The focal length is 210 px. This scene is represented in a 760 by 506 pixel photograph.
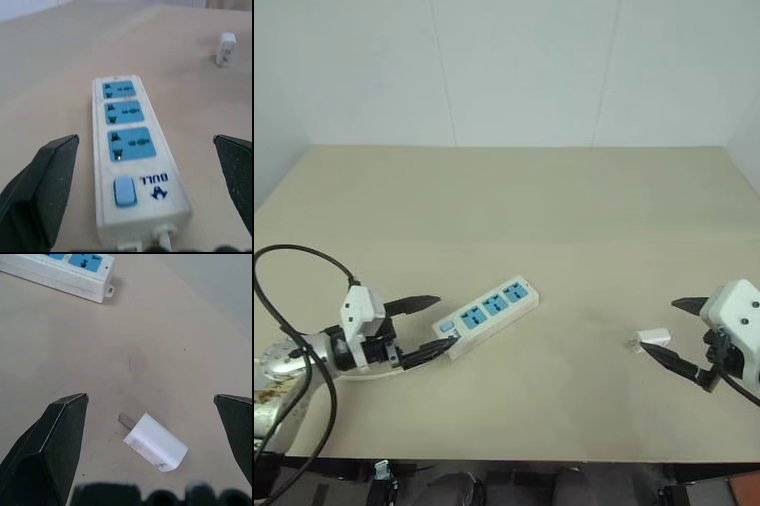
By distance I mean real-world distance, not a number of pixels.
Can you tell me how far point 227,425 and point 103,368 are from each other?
15.1 cm

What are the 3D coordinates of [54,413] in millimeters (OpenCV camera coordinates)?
(-24, 11, 72)

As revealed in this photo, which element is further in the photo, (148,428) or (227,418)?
(148,428)

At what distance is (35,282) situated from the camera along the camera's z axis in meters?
0.245

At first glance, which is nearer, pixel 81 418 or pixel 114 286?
pixel 81 418

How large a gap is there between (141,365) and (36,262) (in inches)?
6.12

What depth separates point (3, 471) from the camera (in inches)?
2.23

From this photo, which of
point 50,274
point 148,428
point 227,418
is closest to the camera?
point 227,418

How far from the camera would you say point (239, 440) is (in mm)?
80

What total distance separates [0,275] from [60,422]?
0.248 metres

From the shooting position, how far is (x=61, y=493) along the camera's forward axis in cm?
6.8

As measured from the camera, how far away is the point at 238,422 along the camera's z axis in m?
0.080

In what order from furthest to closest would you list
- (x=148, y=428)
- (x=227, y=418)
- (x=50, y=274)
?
1. (x=50, y=274)
2. (x=148, y=428)
3. (x=227, y=418)

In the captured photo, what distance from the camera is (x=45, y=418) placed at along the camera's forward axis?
7.0 cm

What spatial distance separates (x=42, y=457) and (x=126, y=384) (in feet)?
0.529

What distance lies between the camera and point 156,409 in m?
0.209

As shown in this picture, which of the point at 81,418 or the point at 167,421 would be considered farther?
the point at 167,421

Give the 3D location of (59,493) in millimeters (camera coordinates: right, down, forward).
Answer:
(-21, 36, 66)

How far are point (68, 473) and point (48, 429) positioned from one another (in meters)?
0.020

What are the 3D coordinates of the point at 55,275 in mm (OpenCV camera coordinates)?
(-77, -115, 231)

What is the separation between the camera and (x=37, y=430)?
0.066 metres

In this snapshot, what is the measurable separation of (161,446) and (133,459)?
3.5 centimetres

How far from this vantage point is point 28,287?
0.800 ft
